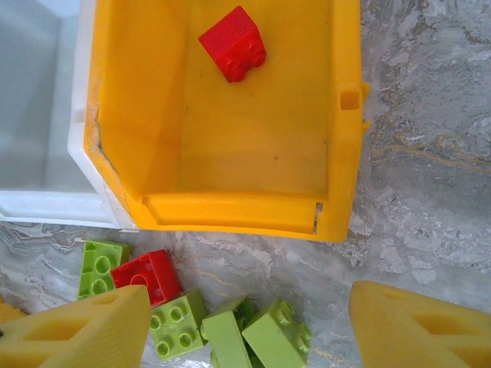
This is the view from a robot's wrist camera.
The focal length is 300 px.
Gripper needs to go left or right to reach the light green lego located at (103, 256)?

left

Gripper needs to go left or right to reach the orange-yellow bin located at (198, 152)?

left

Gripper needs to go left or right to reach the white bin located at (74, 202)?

left

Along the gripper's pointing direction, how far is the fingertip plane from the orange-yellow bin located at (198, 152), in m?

0.125 meters

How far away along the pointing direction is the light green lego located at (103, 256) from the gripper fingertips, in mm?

98 millimeters

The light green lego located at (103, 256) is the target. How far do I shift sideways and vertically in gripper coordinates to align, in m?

left by 0.101 meters / down by 0.063 meters

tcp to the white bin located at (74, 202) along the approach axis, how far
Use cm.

9.2 centimeters

